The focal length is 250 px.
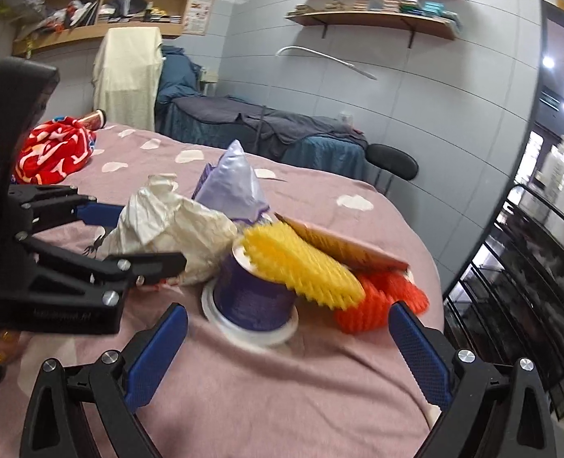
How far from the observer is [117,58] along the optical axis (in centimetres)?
105.9

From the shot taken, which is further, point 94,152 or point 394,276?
point 94,152

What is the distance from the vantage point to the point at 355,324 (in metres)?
0.194

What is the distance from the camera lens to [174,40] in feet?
6.805

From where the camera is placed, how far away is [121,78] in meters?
1.133

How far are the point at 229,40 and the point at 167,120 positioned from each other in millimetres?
1460

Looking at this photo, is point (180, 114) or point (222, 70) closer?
point (180, 114)

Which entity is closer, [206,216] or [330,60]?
[206,216]

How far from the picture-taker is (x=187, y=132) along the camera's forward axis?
1.584 metres

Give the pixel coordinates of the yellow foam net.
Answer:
[304, 270]

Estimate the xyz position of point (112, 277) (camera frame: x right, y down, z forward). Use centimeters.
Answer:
(-7.7, 2.1, 9.3)

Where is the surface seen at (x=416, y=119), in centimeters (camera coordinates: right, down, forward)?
(71.9, -59.3, 110.8)

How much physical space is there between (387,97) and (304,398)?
1.504m

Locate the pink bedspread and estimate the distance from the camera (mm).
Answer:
[243,411], 122 mm

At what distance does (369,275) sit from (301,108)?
1803mm

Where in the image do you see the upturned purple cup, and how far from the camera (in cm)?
[251,294], 18.4 cm

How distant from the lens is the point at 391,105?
1205 mm

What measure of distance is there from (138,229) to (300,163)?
3.091ft

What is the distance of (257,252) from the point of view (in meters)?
0.163

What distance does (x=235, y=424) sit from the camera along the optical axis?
112mm
